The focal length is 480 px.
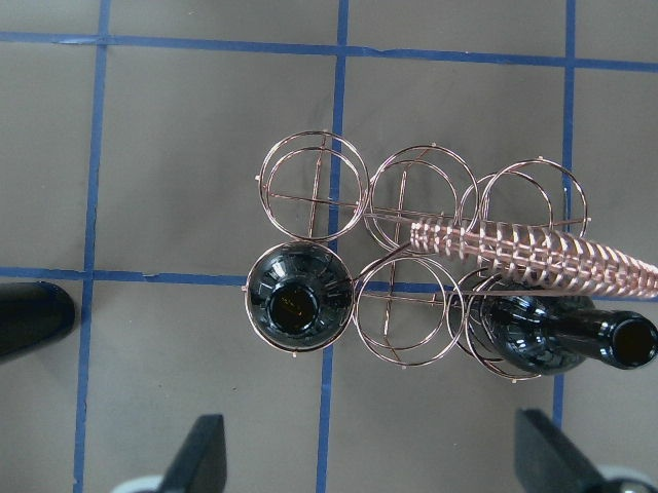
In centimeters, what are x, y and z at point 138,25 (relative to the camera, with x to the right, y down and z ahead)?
(-19.9, -22.2, 48.0)

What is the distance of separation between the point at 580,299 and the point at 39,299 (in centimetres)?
44.5

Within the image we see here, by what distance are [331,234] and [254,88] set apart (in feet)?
0.549

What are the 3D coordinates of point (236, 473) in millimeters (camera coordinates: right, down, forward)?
(-99, 233, 479)

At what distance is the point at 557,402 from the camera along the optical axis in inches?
19.12

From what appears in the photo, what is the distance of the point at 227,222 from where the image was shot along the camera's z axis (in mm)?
481

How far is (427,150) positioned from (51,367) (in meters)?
0.437

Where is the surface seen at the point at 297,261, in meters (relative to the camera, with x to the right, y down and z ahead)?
(-0.025, 0.012, 0.320)

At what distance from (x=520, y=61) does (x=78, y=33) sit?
0.451m

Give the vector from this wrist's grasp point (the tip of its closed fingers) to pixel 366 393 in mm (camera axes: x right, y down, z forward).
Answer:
(21, 92, 322)

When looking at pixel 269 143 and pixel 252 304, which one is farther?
pixel 269 143

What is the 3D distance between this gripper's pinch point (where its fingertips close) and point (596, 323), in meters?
0.157

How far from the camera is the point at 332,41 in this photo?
483 mm

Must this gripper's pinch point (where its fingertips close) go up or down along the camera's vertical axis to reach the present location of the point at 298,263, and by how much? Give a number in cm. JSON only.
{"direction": "up", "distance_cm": 4.7}

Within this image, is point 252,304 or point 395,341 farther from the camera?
point 395,341

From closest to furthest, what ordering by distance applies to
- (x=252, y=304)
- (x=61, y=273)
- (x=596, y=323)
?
(x=596, y=323), (x=252, y=304), (x=61, y=273)

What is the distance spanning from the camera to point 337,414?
18.94 inches

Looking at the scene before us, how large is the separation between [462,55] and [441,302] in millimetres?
253

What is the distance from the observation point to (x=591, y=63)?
48.8cm

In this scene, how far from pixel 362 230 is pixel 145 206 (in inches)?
8.67

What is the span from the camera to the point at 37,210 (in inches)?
18.78

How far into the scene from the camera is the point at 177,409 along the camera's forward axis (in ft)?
1.569

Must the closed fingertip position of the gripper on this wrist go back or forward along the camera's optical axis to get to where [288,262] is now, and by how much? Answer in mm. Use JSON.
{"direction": "forward", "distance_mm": 162}

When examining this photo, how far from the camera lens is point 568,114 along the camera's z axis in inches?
19.19

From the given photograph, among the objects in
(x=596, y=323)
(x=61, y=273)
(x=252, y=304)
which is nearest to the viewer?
(x=596, y=323)

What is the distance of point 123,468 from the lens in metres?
0.477

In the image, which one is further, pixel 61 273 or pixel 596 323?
pixel 61 273
